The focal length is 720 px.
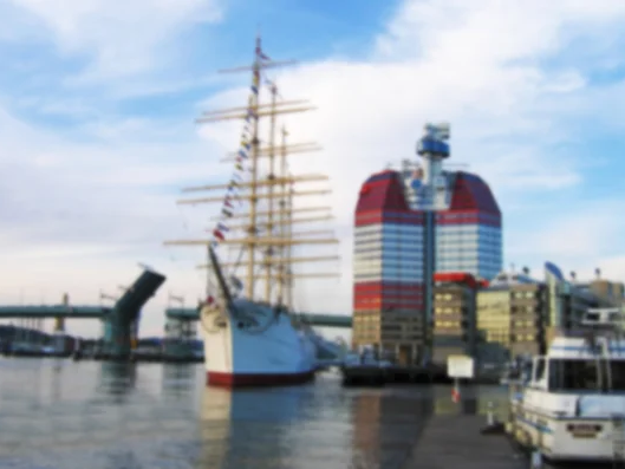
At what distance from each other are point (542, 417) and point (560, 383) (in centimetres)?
109

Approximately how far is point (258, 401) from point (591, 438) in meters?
35.3

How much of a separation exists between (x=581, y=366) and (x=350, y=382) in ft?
199

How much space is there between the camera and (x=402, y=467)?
20.4 meters

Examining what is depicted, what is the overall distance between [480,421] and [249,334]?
37.4 metres

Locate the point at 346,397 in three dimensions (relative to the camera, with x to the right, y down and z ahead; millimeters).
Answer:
(2833, 13506, 59522)

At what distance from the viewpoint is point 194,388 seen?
7178 cm

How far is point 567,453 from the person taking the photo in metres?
18.9

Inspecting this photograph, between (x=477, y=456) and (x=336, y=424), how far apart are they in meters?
14.5

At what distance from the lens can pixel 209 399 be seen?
174 ft

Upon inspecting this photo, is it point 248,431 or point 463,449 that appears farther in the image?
point 248,431

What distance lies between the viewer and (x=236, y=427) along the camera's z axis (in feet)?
111

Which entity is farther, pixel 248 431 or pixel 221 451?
pixel 248 431

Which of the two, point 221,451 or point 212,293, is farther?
point 212,293

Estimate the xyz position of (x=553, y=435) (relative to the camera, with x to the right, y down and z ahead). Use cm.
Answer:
(636, 531, 1897)

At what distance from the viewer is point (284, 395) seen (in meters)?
59.9

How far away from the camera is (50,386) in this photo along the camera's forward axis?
6956 cm

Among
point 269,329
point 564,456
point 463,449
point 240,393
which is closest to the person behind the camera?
point 564,456

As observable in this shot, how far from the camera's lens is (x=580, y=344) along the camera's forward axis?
67.9 ft

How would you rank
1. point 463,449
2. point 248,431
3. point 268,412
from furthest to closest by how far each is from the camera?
point 268,412, point 248,431, point 463,449

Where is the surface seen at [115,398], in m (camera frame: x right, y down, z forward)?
(-14.93, 12.43, 54.44)

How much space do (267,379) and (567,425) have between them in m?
53.5

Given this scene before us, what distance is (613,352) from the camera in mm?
20526
